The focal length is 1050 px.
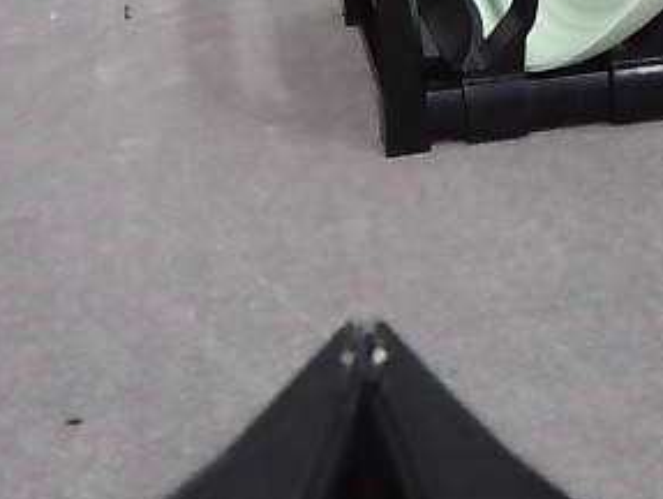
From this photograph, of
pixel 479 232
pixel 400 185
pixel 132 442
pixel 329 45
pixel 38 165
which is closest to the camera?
pixel 132 442

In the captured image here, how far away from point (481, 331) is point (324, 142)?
11.1 cm

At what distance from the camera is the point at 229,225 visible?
1.125ft

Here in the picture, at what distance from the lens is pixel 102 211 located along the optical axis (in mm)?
354

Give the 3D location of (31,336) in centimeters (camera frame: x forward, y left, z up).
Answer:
(30.7, 8.6, -2.4)

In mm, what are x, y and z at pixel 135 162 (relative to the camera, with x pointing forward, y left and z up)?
(376, 70, 31)

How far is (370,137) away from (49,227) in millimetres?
116

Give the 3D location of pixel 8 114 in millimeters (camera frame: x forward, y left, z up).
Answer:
(407, 125, 52)

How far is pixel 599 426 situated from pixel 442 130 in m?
0.137

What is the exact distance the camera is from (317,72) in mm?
419

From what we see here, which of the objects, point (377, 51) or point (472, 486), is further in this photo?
point (377, 51)

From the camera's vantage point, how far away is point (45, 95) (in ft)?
1.369

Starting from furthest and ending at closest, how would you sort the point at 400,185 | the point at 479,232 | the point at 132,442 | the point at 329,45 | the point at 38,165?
the point at 329,45 > the point at 38,165 > the point at 400,185 > the point at 479,232 > the point at 132,442

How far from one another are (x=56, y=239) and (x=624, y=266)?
0.587 ft

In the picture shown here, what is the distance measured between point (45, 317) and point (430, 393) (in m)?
0.224

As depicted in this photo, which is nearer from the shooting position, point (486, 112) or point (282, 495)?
point (282, 495)

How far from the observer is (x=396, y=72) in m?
0.358

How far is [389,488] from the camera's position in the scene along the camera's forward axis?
0.102 metres

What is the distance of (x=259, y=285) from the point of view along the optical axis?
1.047ft

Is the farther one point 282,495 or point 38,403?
point 38,403

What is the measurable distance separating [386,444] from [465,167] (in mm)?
267

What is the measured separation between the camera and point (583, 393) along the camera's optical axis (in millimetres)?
277

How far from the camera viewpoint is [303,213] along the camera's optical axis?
346 mm
